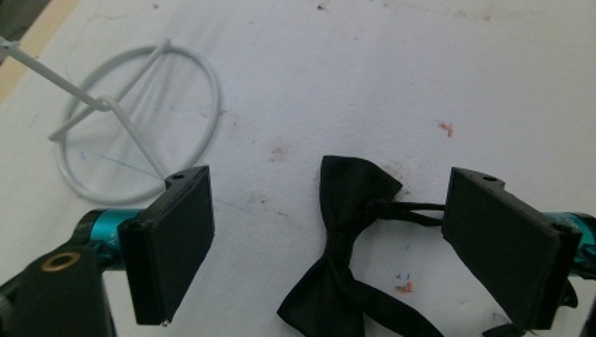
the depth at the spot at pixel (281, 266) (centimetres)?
17.8 cm or so.

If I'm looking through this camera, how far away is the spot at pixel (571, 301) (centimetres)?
About 13.3 cm.

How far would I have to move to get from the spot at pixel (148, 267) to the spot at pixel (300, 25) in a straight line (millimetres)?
About 220 mm.

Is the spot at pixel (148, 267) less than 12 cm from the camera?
Yes

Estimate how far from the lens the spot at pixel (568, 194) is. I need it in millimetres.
Its depth is about 163 mm.

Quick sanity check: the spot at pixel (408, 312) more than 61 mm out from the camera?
Yes

